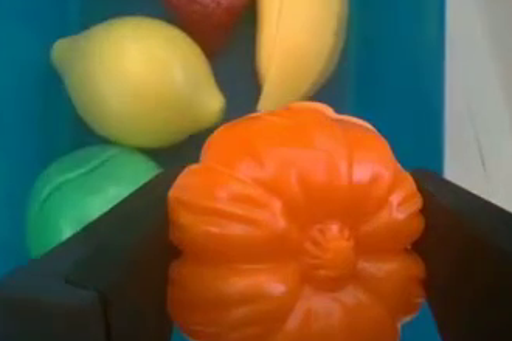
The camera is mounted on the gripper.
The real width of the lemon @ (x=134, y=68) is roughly 45 millimeters.
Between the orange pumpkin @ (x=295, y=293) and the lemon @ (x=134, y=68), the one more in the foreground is the orange pumpkin.
